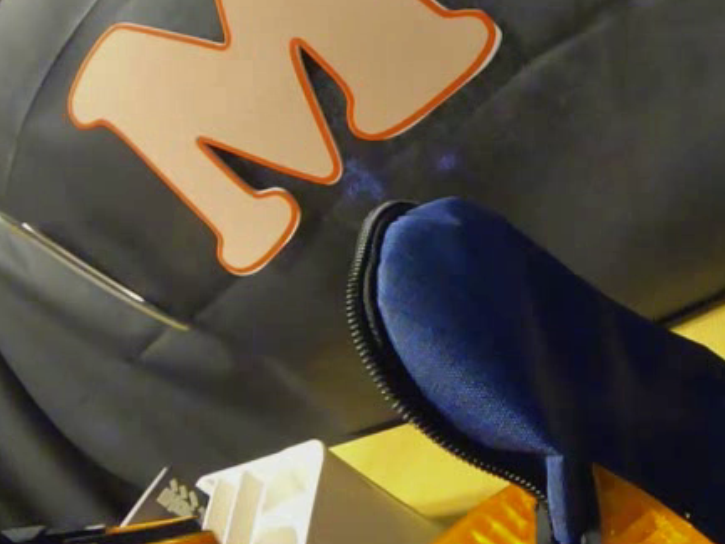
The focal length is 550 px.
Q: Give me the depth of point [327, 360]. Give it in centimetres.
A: 57.4
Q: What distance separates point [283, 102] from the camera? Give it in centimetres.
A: 39.6
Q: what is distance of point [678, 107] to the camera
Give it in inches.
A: 11.6
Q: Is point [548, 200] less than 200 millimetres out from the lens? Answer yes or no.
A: No.
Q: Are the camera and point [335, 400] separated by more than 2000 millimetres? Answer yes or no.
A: No.
